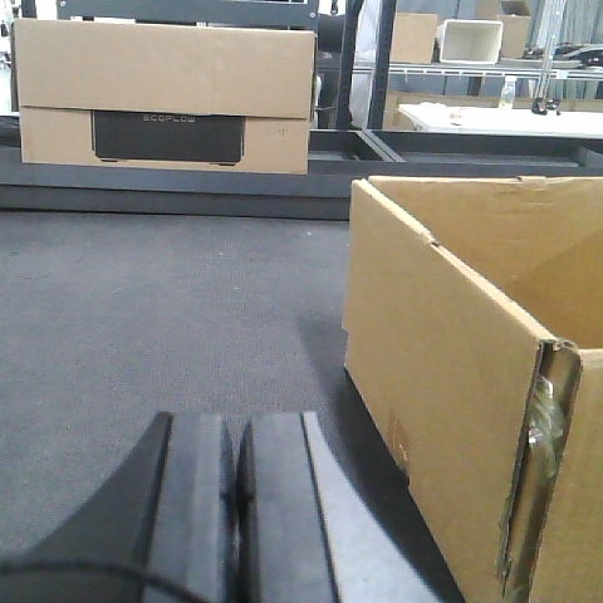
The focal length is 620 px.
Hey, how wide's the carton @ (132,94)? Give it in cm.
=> roughly 21.0 centimeters
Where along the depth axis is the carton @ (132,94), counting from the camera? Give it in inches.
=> Its depth is about 37.5 inches.
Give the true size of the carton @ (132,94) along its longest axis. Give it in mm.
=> About 448 millimeters.
